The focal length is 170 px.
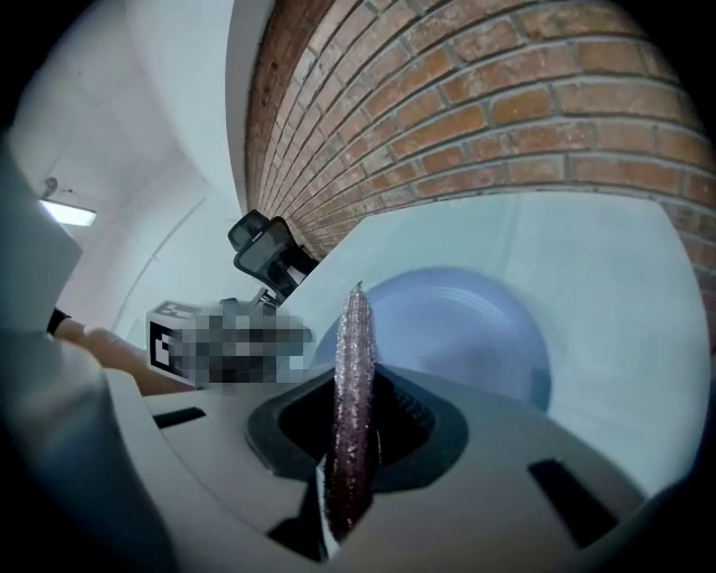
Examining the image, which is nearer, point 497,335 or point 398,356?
point 497,335

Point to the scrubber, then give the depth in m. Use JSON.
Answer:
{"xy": [357, 326], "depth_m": 0.099}

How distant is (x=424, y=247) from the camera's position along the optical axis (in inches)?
11.55

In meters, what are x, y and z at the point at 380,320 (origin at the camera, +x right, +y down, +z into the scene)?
(0.028, 0.053, 0.231)

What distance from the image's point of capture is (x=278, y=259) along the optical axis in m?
1.27

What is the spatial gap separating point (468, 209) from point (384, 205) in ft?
0.98

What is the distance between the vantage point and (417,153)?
0.33 m

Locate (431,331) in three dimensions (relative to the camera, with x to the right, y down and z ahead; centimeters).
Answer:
(7.8, 5.5, 17.7)

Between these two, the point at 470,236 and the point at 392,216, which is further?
the point at 392,216

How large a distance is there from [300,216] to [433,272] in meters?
1.10

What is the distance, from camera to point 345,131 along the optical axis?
38.2 cm

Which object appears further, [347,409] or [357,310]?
[357,310]

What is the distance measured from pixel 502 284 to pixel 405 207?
393 millimetres

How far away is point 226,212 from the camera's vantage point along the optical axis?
2149mm

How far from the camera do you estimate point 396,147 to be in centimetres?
34.3

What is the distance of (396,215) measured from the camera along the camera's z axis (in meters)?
0.47

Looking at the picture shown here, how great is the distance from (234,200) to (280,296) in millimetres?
1301

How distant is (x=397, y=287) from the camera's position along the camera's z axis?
23.3 cm
